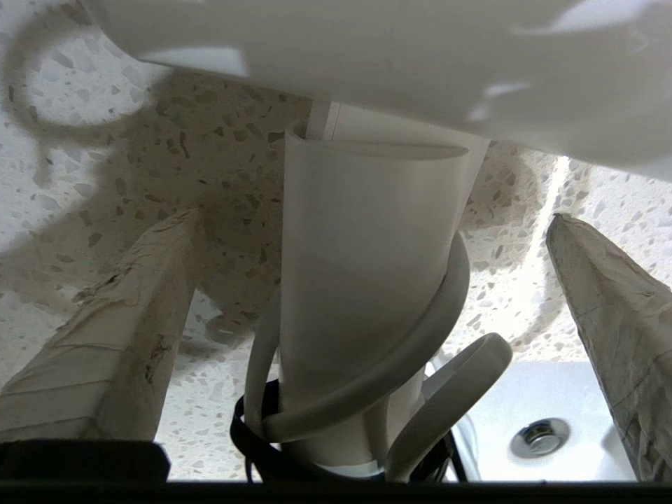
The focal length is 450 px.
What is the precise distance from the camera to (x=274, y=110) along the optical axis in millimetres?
128

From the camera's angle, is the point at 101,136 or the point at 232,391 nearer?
the point at 101,136

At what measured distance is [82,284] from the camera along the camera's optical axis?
148 mm

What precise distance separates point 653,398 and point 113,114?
14.2 cm

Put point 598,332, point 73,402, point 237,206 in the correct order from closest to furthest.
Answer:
point 73,402, point 598,332, point 237,206

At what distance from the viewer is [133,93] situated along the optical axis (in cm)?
12.2

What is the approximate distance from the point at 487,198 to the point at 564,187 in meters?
0.027

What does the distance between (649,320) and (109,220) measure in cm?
14.3

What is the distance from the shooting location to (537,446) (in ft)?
0.685

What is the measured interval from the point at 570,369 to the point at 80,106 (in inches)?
7.92

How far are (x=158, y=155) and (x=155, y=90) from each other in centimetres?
1.8

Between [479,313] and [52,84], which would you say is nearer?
[52,84]

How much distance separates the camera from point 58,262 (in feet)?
0.473

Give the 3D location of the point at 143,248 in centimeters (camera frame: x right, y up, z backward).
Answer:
(-4.6, 0.1, -10.8)

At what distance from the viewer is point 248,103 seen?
0.126 m

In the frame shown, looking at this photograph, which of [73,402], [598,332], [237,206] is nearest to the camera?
[73,402]

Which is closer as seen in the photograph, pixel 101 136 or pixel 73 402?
pixel 73 402

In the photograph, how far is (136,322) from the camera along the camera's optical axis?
8.7cm

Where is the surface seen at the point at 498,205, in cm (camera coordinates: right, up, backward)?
(5.3, 1.5, -14.6)

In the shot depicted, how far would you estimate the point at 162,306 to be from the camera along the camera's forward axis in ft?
0.329

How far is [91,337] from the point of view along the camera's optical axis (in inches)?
3.27

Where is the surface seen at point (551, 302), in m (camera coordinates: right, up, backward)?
(0.081, -0.019, -0.168)

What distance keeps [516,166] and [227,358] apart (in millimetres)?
120
